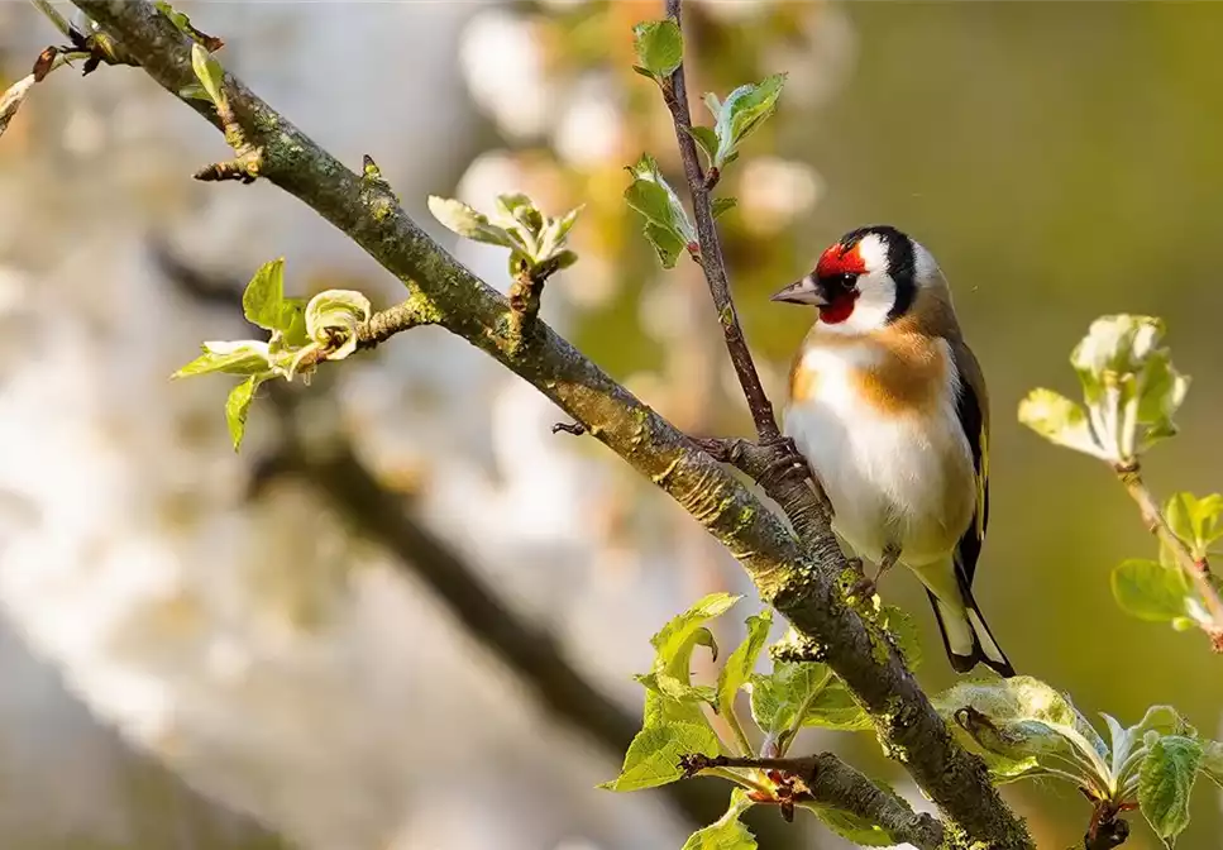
A grasp on the bird requires a jaw opening of about 55 mm.
Along its longest axis, the bird measures 127 mm.
The z-distance from the camera to the bird is 644 mm.
